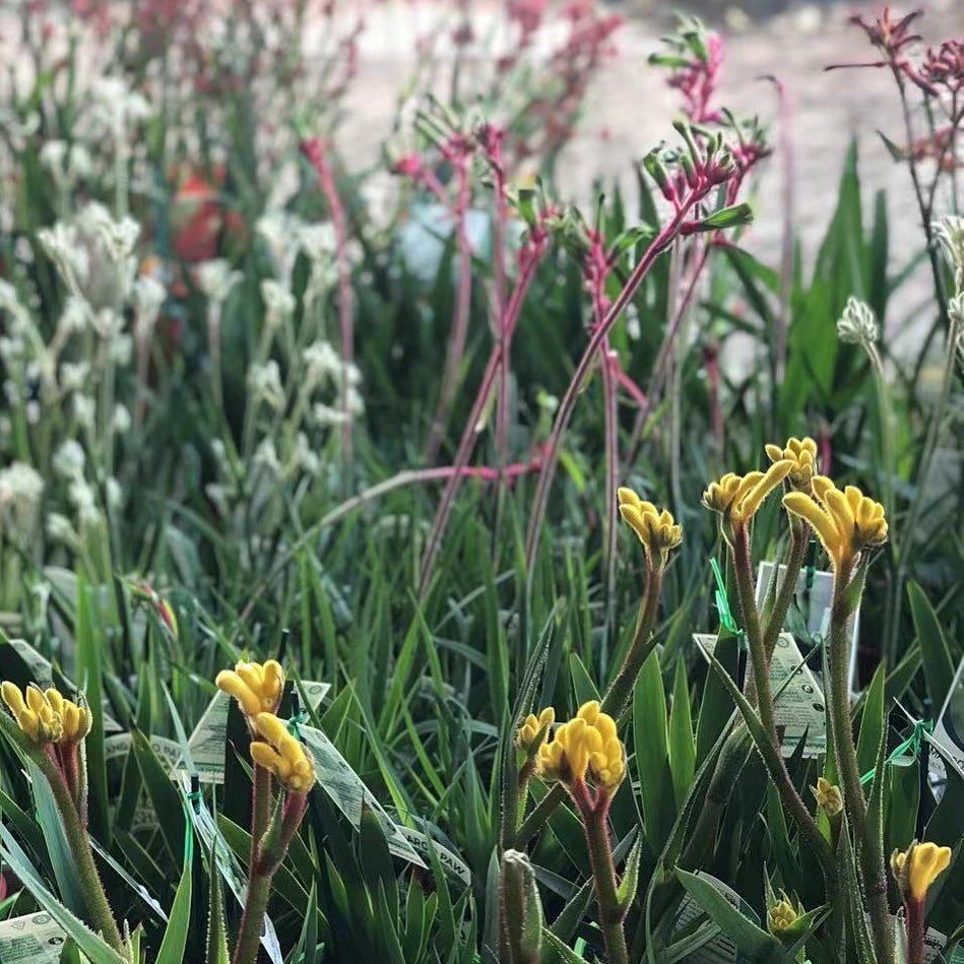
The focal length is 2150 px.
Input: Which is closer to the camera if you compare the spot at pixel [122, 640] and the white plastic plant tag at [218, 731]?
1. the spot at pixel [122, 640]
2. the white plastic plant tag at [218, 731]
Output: 2. the white plastic plant tag at [218, 731]
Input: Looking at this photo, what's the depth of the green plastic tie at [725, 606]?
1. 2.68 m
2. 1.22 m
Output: 2. 1.22 m
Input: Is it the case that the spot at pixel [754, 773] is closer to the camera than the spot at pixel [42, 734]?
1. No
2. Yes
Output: 1. No
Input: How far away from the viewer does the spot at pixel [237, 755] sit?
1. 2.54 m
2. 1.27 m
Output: 2. 1.27 m
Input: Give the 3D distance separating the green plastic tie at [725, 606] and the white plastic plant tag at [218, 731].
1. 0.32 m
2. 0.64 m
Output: 1. 0.32 m
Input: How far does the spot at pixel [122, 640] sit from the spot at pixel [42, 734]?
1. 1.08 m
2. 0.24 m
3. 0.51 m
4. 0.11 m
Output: 3. 0.51 m
